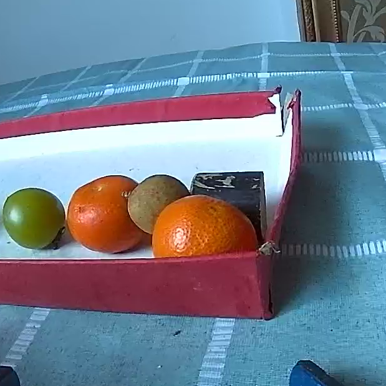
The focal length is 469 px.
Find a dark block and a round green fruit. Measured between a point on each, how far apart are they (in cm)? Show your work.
Dark block: pixel (232, 191), depth ≈ 21.4 cm
Round green fruit: pixel (32, 216), depth ≈ 25.0 cm
Difference in the image plane ≈ 10.3 cm
Depth difference = 25.0 − 21.4 = 3.6 cm
Distance = √(difference in the image plane² + depth difference²) = √(10.3² + 3.6²) = 10.9 cm
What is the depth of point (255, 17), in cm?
80.1
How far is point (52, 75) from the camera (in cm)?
68.5
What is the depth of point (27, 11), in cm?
79.6
